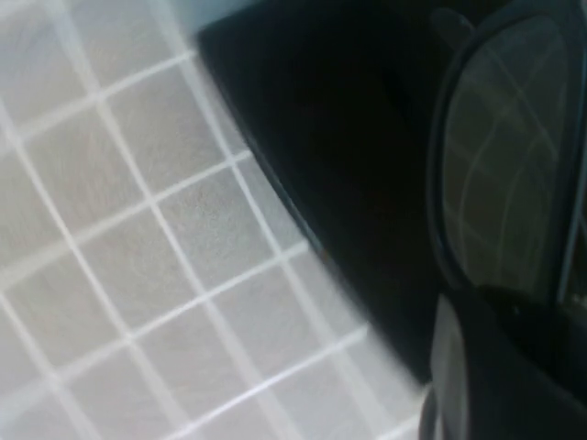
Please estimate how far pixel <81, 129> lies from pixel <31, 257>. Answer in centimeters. Just about 6.4 cm.
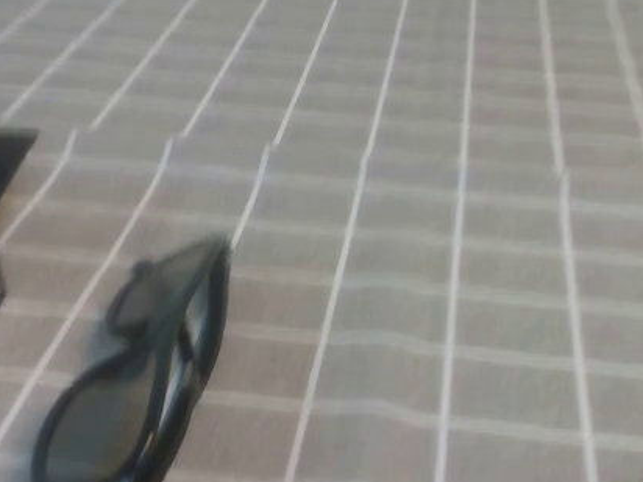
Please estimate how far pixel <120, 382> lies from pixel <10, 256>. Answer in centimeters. Just about 11.8 cm.
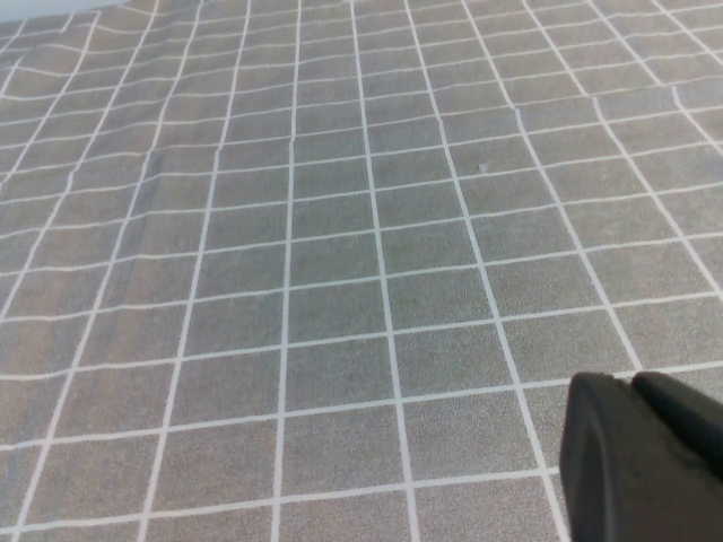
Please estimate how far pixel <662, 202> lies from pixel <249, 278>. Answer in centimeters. Just about 23.1 cm.
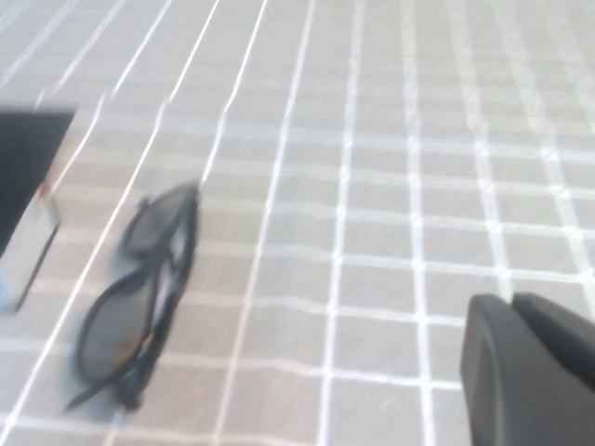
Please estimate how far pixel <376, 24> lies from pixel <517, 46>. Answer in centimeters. Just about 14.7 cm.
